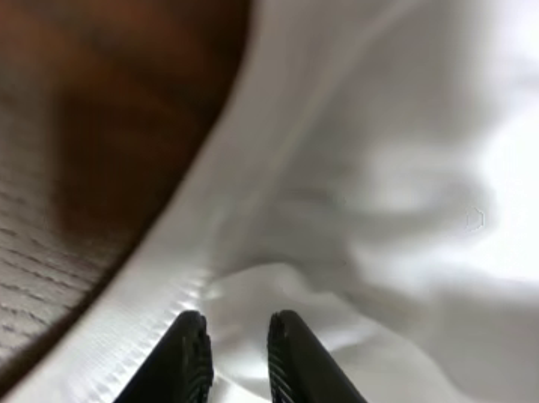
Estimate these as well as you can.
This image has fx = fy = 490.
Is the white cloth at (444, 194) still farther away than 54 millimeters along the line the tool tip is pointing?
no

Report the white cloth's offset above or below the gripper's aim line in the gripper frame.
In the wrist view, the vertical jog that puts the tool tip in line with the white cloth is 11 millimeters up.

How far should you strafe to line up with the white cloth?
The arm's lateral step to align the jaws with the white cloth is 52 millimeters to the right.

